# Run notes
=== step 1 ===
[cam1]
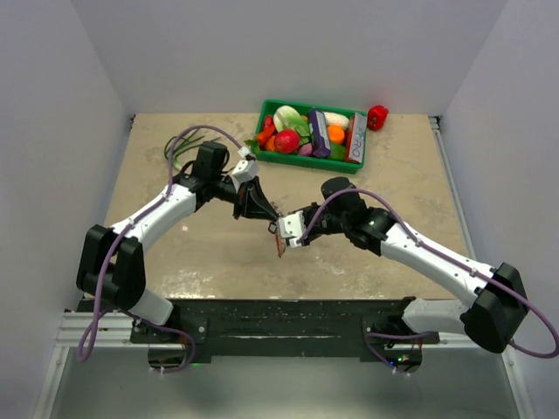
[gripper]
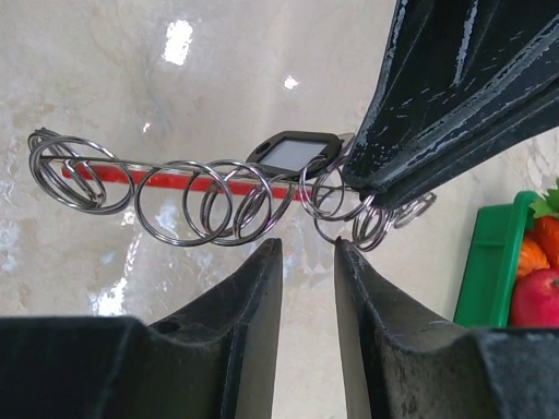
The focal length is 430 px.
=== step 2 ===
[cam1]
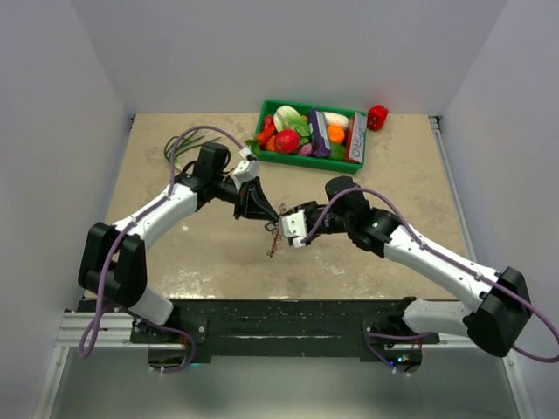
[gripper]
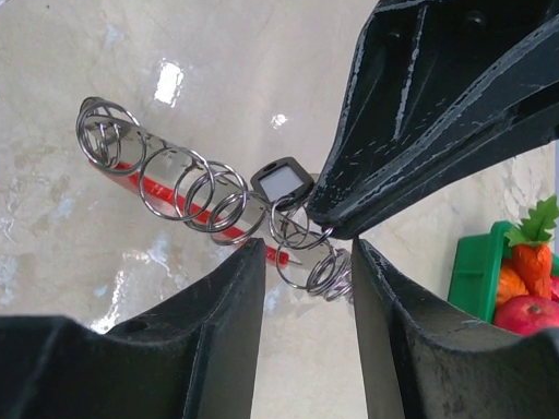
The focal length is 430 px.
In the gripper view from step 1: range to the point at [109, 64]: 29.0 centimetres
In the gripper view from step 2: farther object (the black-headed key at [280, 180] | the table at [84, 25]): the table
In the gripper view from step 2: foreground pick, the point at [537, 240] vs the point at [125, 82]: the point at [125, 82]
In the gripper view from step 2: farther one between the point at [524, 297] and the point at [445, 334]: the point at [524, 297]
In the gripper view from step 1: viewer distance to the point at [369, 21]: 40.1 centimetres
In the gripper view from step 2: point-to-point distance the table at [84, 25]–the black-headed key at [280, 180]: 23.8 centimetres
